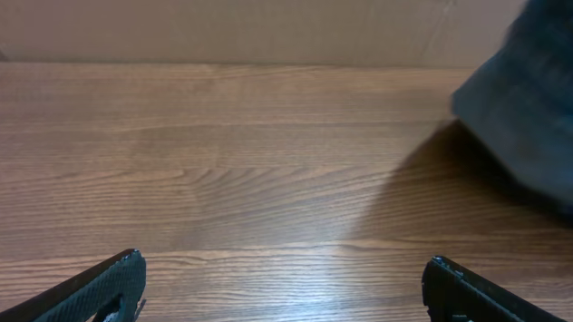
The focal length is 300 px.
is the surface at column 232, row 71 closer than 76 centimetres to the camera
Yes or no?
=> Yes.
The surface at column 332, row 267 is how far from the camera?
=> It's 36.7 centimetres away.
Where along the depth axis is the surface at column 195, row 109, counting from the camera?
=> Close to 50.6 centimetres.
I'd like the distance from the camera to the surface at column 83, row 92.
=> It's 50.8 centimetres away.
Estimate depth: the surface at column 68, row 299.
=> The surface at column 68, row 299 sits about 6.3 centimetres away.
